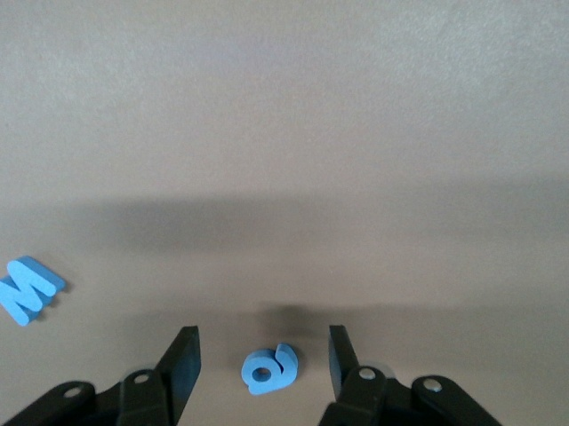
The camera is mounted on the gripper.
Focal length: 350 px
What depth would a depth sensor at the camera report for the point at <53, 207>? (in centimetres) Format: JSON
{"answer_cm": 19.8}
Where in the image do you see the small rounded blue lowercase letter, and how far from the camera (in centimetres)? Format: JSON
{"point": [269, 369], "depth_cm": 19.7}
